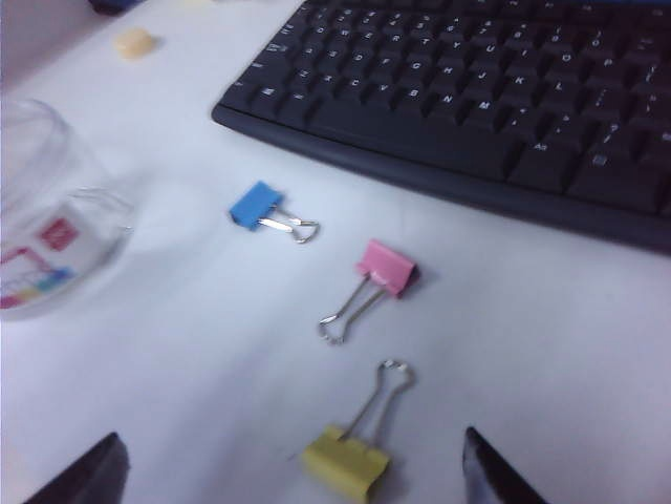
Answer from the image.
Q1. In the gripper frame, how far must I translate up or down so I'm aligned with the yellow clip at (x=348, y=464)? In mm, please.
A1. Down by 61 millimetres

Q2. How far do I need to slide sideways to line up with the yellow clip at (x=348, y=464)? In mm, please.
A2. Right by 10 millimetres

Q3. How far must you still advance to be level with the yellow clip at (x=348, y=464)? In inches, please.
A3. About 1.4 inches

